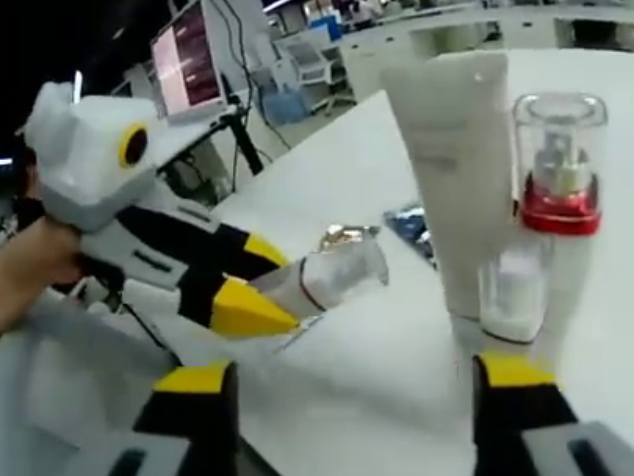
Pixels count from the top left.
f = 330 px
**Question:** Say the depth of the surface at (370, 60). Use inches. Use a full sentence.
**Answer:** The surface at (370, 60) appears at a camera distance of 101.0 in.

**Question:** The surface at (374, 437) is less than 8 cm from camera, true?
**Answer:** Nope.

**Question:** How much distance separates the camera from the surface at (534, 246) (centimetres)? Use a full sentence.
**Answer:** Seen from the camera, the surface at (534, 246) lies at a depth of 10.7 cm.

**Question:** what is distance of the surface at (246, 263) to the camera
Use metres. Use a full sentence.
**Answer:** Relative to the camera, the surface at (246, 263) sits at a depth of 0.211 m.

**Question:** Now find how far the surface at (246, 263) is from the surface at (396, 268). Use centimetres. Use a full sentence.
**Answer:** A string stretched from the surface at (396, 268) to the surface at (246, 263) would measure 14.6 cm.

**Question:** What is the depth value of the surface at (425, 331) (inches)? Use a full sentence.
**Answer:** The surface at (425, 331) has a depth from the camera of 9.1 in.

